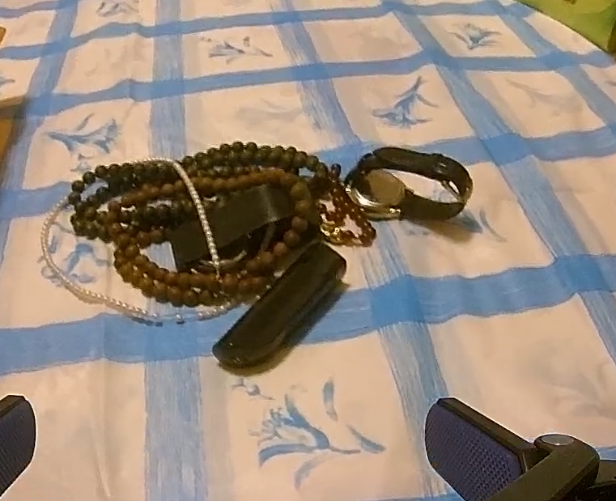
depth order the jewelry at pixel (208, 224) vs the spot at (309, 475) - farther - The jewelry at pixel (208, 224).
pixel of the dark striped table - Not in frame.
